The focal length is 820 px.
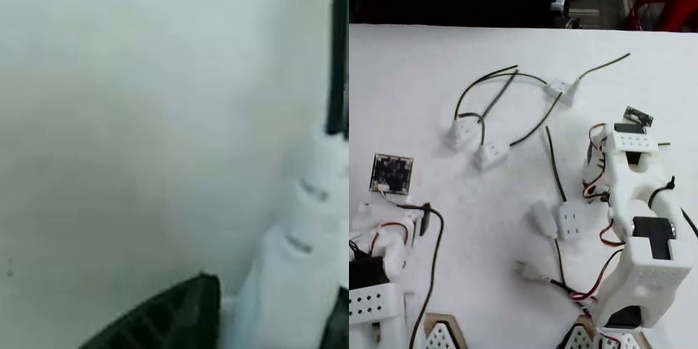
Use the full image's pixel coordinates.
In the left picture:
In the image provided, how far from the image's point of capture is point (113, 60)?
114 millimetres

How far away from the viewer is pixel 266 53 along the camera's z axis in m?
0.110

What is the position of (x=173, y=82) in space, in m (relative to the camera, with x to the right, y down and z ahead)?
(0.000, -0.013, 0.114)

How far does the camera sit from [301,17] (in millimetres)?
108

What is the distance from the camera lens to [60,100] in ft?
0.387

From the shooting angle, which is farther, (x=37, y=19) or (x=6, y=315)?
(x=6, y=315)

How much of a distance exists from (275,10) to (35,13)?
3.2cm

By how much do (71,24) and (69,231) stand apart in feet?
0.104

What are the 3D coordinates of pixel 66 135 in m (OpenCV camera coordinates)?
(-0.015, -0.005, 0.120)

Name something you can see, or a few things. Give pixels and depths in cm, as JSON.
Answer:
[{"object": "small white two-prong plug", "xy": [288, 260], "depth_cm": 11.6}]

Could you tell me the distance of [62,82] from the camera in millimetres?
117

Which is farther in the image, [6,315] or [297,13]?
[6,315]

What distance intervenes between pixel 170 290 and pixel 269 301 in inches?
0.67

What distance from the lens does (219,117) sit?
0.378 feet

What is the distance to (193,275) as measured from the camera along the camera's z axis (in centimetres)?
12.6

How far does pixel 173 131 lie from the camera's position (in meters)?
0.117

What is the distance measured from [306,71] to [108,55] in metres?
0.027
